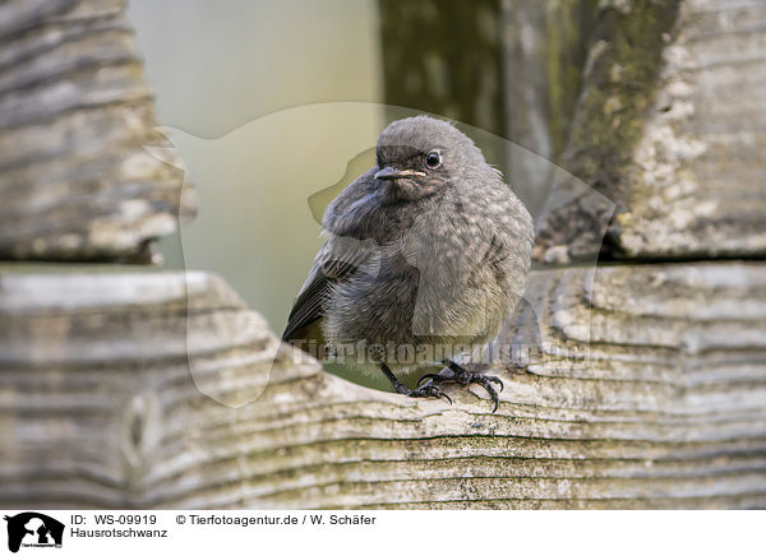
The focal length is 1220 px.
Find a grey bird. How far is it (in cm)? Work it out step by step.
Location: (418, 259)
Endpoints: (374, 369), (466, 137)
Apparent size = sqrt((466 - 374)^2 + (369 - 137)^2) = 250 px
Real size ≈ 7.0 cm
Depth = focal length * real size / apparent size = 1220 * 7.0 / 250 = 34.2 cm
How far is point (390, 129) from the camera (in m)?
0.307
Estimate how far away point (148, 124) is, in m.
0.265
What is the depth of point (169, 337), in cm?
26.3
